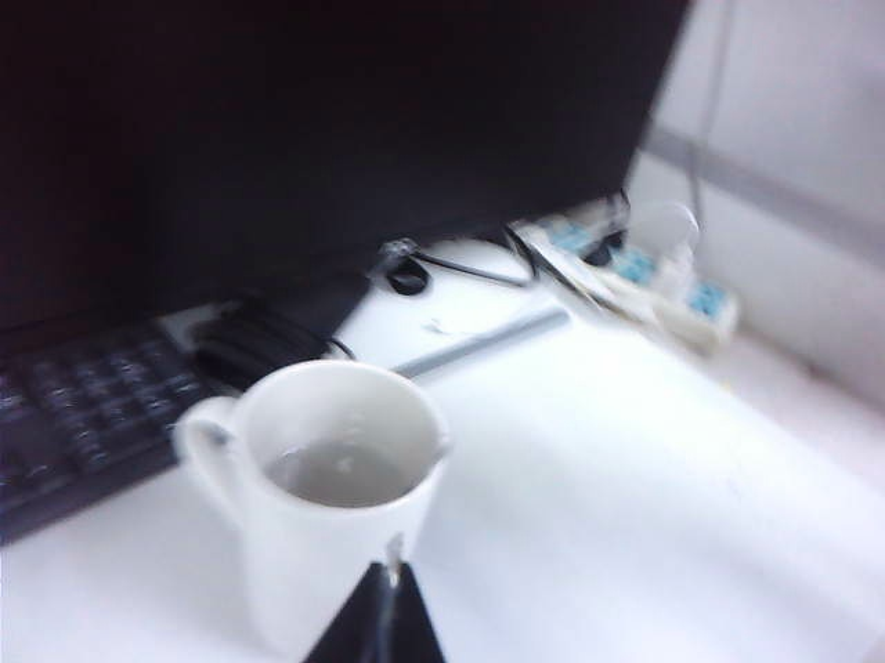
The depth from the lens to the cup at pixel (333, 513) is 210 millimetres.
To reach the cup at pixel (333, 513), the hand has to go left.
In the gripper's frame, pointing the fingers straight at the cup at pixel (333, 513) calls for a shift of 32 millimetres to the left and 75 millimetres down.
